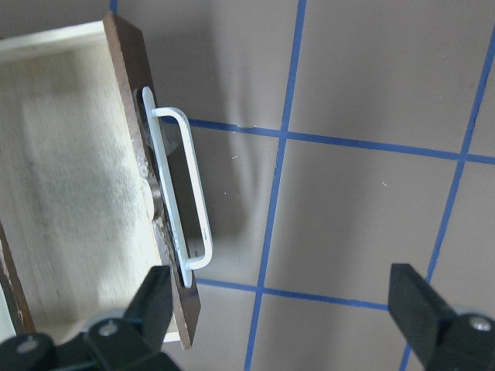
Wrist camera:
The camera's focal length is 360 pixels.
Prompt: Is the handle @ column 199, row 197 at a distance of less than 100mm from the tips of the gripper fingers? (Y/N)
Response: N.

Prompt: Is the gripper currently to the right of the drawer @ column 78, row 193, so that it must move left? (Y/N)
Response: Y.

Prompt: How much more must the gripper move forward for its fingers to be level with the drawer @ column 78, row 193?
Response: 0.230m.

